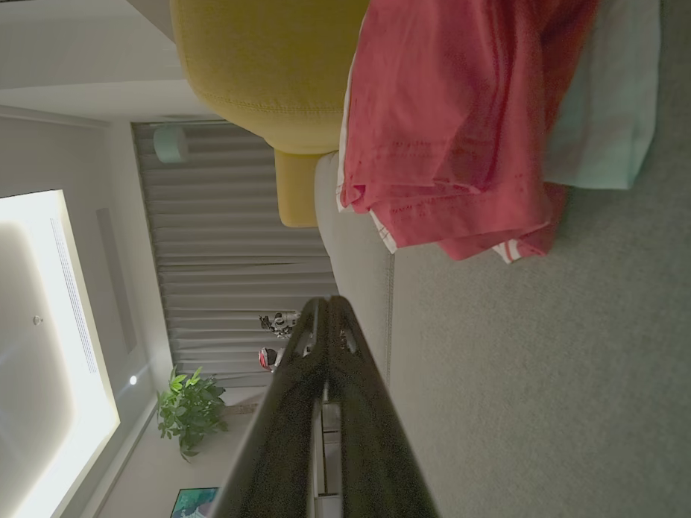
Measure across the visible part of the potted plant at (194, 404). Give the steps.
True span ~ 72.9 cm
Edge pixels: (162, 438), (215, 384)
Span in the image = sqrt((215 - 162)**2 + (438 - 384)**2) = 76 px
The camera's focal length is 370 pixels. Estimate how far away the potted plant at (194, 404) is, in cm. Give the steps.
Distance from the camera = focal length * true span / span in the image = 370 * 72.9 / 76 = 354.9 cm
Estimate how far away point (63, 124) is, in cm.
295.3
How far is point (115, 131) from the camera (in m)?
3.517
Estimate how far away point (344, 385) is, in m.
0.074
